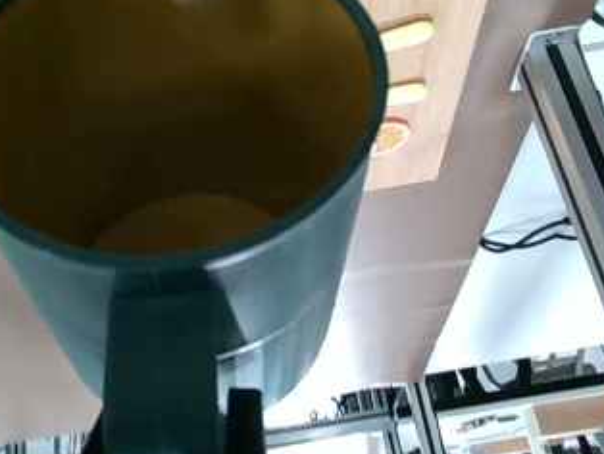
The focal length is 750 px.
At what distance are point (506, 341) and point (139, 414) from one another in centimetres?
148.3

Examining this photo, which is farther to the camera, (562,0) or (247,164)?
(562,0)

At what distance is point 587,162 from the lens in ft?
1.872

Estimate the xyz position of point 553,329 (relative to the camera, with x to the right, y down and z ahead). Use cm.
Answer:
(48.0, 19.6, 150.8)

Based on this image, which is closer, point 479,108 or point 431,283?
point 479,108

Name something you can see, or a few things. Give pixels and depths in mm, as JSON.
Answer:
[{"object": "cup", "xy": [156, 197], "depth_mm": 215}]

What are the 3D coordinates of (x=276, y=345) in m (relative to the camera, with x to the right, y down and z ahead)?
(-0.005, 0.023, 0.150)

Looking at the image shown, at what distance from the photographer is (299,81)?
0.171 metres

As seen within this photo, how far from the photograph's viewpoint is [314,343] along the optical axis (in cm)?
17.3

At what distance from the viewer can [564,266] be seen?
115.8 centimetres

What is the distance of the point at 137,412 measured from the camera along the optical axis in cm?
11.3

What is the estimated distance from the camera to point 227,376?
0.149 m

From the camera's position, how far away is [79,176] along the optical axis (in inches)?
7.38

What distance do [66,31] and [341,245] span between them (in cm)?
7.6

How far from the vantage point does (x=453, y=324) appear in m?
1.346

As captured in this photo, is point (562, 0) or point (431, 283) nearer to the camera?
point (562, 0)

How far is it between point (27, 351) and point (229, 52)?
1041 millimetres

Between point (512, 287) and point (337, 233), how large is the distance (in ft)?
3.707
